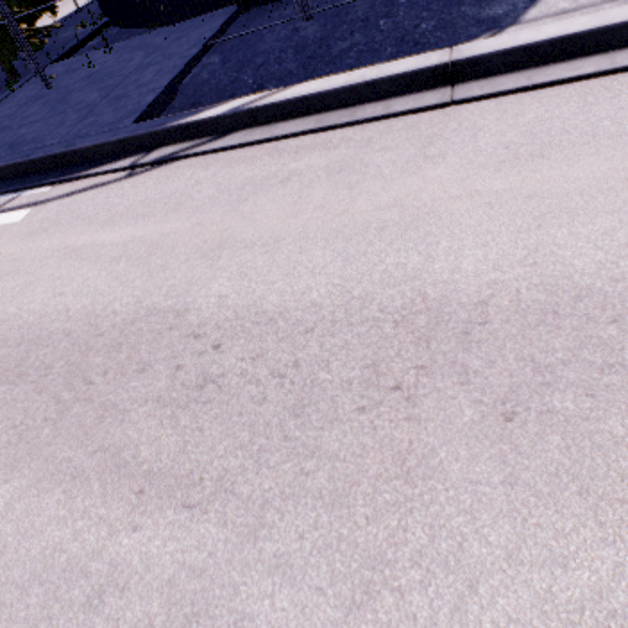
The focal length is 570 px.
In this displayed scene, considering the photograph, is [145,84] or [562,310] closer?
[562,310]

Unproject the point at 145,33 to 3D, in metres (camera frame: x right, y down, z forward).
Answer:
(-3.78, -6.30, 12.04)

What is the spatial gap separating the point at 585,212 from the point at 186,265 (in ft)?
9.64

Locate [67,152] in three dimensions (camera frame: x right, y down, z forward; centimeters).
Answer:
(-332, -216, 719)

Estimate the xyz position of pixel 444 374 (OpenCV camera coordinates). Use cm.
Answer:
(68, 31, 321)

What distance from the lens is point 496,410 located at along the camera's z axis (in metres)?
2.98

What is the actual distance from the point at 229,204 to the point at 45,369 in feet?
7.26

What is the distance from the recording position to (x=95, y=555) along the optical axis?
295 centimetres

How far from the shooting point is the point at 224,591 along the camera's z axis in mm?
2653

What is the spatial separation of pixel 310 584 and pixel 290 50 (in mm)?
7484

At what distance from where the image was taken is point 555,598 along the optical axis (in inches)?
92.0

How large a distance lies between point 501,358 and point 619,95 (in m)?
2.87

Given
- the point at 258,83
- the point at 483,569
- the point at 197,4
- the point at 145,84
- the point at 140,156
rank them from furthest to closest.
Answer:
the point at 197,4, the point at 145,84, the point at 258,83, the point at 140,156, the point at 483,569

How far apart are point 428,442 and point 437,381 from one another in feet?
1.24

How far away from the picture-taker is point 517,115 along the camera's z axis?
16.3 ft

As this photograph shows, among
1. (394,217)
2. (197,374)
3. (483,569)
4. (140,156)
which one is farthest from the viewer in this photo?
(140,156)

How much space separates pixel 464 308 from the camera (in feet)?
11.6

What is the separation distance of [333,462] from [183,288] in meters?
2.12

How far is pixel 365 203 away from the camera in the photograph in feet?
15.3

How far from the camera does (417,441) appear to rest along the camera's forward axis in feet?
9.72

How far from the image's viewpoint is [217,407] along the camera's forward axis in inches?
137

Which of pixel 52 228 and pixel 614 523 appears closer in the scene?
pixel 614 523

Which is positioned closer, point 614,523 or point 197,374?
point 614,523
